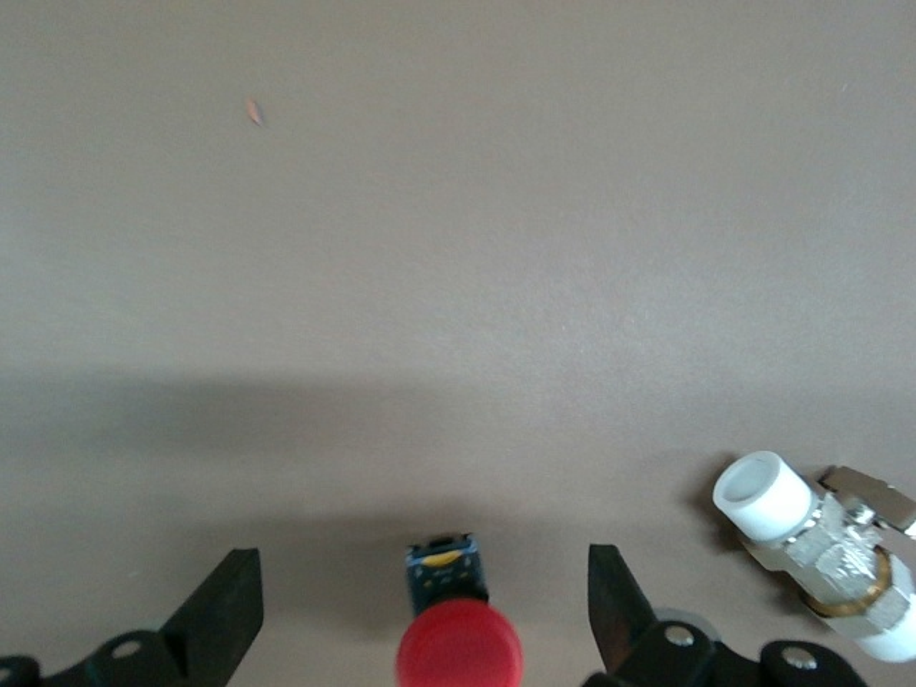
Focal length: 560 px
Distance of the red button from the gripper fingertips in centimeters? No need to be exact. 3
